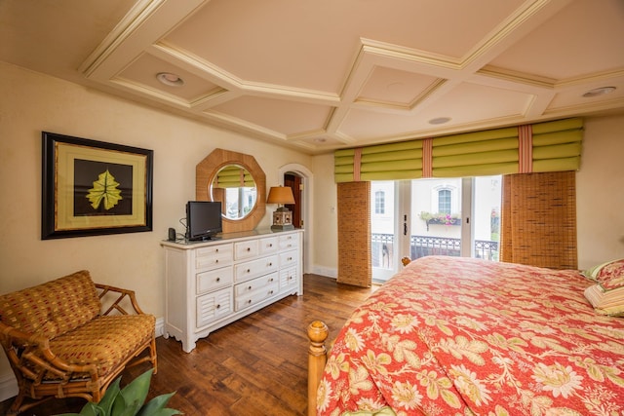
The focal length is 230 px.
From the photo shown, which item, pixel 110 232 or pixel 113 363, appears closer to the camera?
pixel 113 363

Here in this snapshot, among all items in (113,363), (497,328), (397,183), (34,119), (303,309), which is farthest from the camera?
(397,183)

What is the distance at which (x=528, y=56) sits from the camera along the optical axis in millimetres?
1615

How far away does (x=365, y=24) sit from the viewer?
1355 mm

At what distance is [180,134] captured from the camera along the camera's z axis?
8.68ft

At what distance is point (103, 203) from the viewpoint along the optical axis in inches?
82.8

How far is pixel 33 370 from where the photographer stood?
1.40 m

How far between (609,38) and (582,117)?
5.63 feet

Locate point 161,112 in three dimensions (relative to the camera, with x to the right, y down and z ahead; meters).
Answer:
(-1.61, -1.02, 2.49)

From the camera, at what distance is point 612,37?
4.76 feet

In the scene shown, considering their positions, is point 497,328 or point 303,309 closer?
point 497,328

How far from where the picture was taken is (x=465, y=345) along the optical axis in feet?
3.39

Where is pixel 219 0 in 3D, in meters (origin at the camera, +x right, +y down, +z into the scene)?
(-0.47, -1.07, 1.20)

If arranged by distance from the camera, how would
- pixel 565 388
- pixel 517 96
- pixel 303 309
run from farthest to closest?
pixel 303 309 > pixel 517 96 > pixel 565 388

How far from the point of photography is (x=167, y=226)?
255 centimetres

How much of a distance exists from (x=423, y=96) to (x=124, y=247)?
3.19 metres

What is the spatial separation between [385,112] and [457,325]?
215cm

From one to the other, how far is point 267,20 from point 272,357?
255cm

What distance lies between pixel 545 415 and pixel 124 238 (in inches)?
118

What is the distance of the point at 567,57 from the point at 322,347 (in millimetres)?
2558

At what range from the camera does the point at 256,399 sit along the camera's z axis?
165 cm

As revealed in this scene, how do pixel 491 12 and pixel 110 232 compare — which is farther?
pixel 110 232

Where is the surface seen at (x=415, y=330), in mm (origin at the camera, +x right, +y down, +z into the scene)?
(512, 606, 1147)
